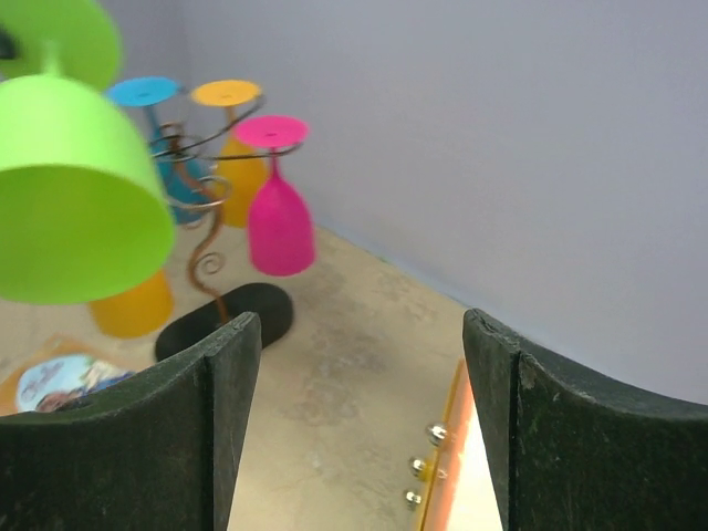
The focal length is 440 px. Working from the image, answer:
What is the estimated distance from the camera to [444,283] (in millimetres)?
764

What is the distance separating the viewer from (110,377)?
22.96 inches

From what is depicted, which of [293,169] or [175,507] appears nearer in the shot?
[175,507]

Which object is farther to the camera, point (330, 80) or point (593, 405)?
point (330, 80)

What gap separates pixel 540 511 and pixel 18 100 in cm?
22.3

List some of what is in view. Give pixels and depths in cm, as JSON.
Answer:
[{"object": "green bowl", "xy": [68, 189], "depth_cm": 16.4}]

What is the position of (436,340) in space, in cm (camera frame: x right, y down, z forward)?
(11.8, 10.8, 68.3)

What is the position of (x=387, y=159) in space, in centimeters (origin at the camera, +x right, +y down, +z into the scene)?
(4.3, -18.1, 70.8)

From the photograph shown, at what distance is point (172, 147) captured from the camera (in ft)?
1.452

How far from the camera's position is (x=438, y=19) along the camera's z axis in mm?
545

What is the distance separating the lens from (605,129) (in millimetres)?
489

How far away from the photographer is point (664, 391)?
0.608 meters

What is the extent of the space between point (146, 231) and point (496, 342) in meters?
0.153

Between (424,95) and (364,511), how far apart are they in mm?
543

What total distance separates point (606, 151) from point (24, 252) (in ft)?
1.800

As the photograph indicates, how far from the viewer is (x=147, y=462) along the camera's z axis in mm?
73

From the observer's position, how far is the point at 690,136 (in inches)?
17.46

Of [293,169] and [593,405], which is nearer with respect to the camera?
[593,405]
